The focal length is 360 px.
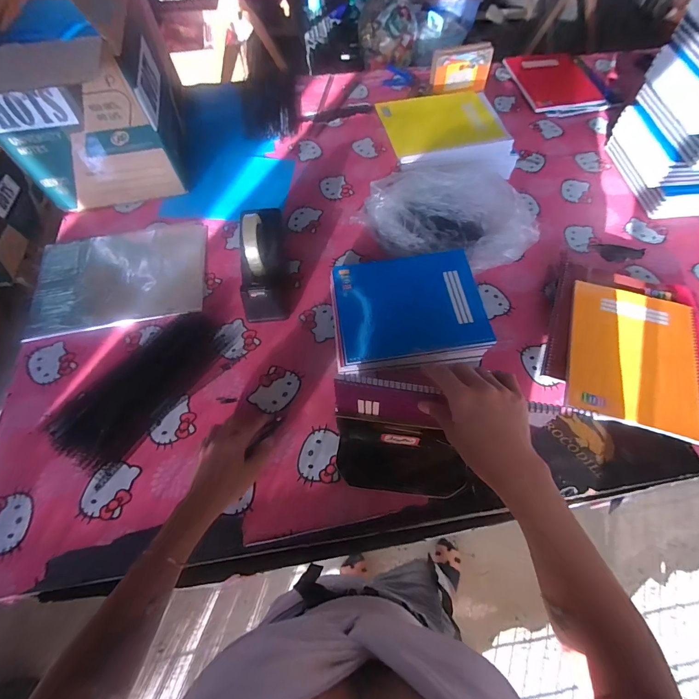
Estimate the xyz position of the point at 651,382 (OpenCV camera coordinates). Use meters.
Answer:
(0.480, 0.051, 0.543)

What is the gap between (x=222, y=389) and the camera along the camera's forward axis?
632 millimetres

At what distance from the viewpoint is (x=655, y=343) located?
0.575m

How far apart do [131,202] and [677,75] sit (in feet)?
3.849

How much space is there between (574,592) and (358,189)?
32.76 inches

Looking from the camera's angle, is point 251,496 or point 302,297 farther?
point 302,297

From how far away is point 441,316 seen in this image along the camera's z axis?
62.0cm

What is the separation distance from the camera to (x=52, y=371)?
669mm

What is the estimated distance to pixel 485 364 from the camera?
64.1cm

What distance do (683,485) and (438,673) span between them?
1741 millimetres

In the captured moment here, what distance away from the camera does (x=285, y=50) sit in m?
2.201

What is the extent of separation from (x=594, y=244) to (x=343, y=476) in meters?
0.715

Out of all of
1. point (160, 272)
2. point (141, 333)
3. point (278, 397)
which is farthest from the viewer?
point (160, 272)

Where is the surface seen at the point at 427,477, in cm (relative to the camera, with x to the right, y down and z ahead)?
(12.1, 19.3, 54.5)

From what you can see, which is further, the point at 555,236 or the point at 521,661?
the point at 521,661

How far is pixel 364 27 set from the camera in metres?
2.024

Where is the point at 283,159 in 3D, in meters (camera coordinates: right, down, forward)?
(-0.161, -0.475, 0.924)

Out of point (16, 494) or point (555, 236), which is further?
point (555, 236)

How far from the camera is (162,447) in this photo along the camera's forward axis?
0.596 metres

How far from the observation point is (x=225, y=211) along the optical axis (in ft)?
2.788

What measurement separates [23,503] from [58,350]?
0.257m

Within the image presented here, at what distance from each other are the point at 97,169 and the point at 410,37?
1.975 meters

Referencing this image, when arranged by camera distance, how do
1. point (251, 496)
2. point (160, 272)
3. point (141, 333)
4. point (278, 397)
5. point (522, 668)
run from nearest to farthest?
point (251, 496) < point (278, 397) < point (141, 333) < point (160, 272) < point (522, 668)
